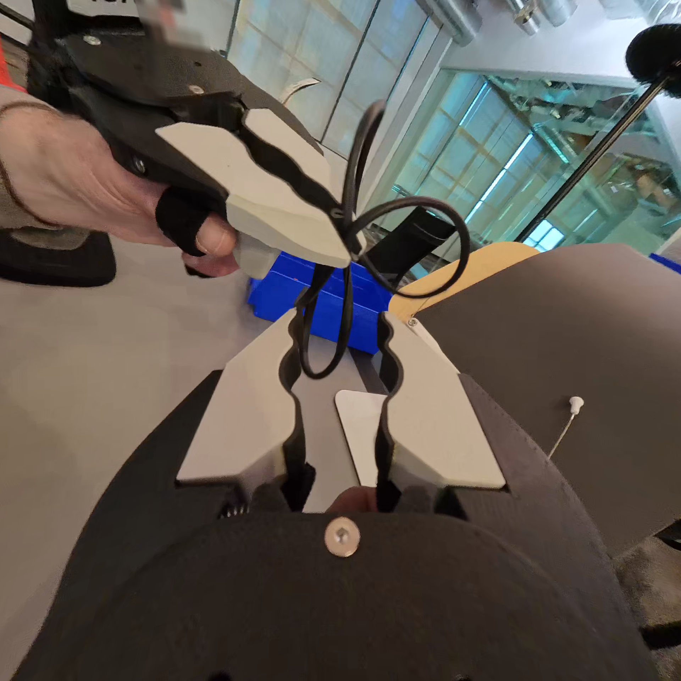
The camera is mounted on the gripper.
**From the camera, how far is the spot at (605, 480), in centimeters? Just the number.**
24.7

**Which sits in front relative to the camera, the spot at (433, 384) or the spot at (442, 37)?**
spot at (433, 384)

**Which is closest to the camera between the spot at (605, 65) and the spot at (469, 33)?**
spot at (605, 65)

**At what distance from the camera does the spot at (289, 162) appear, in centimeters? Just the number.**
13.9

**How much distance lies between the spot at (289, 162) and the spot at (203, 446), point to point, in centimeters? Just the number.**
13.2

**What's the distance between the spot at (442, 37) and the spot at (433, 384), in centimeters? Just the number.**
593.9

